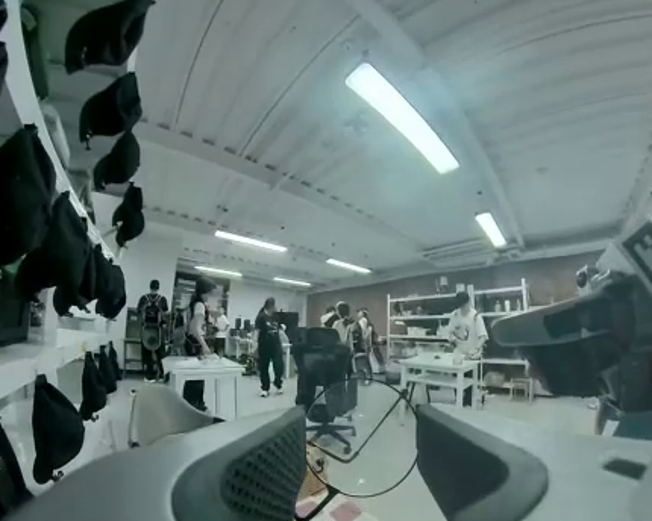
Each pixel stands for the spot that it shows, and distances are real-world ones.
> Distance between the point at (372, 137) and the point at (522, 215) please
Reply in plain English.
That's roughly 2.65 m.
> Could you estimate how far the point at (408, 164) is from the camera? Reply in plain English.
2.33 m from the camera.
> Say which is more distant from the camera: the point at (226, 150) or the point at (522, 215). Reply in plain English.
The point at (522, 215) is farther.
